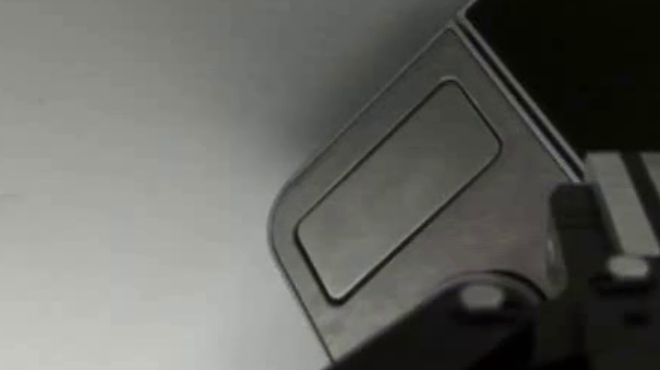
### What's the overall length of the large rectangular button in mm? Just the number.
59

